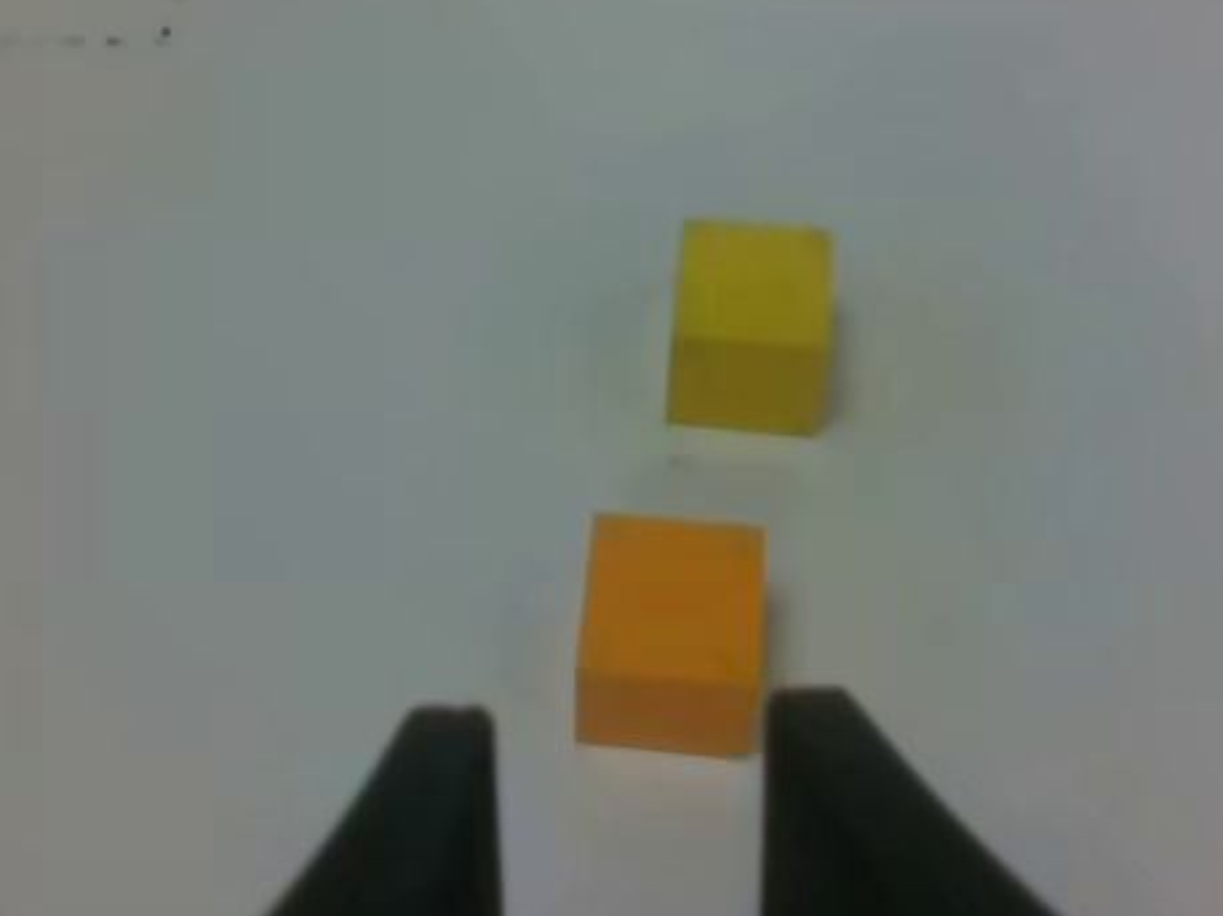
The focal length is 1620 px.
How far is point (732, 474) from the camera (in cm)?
43.3
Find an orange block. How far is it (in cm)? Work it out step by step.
Position in the image: (674, 634)
Edge pixels: (662, 752), (682, 520)
Apparent span = √((682 - 662)² + (752 - 520)²) = 233 px
Actual span ≈ 5.4 cm
Depth = focal length × actual span / apparent span = 1620 × 5.4 / 233 = 37.5 cm
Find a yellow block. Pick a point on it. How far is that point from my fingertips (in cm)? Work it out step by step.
Where the fingertips would meet: pixel (594, 775), depth ≈ 12.0 cm
Yellow block: pixel (751, 324), depth ≈ 41.3 cm
Forward = object depth - fingertip depth = 41.3 - 12.0 = 29.3 cm
Right of the fingertips ≈ 4.6 cm
Down from the fingertips ≈ -4.2 cm
Total distance = √(forward² + right² + down²) = √(29.3² + 4.6² + (-4.2)²) = 30.0 cm
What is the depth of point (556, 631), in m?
0.404
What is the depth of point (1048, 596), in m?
0.409
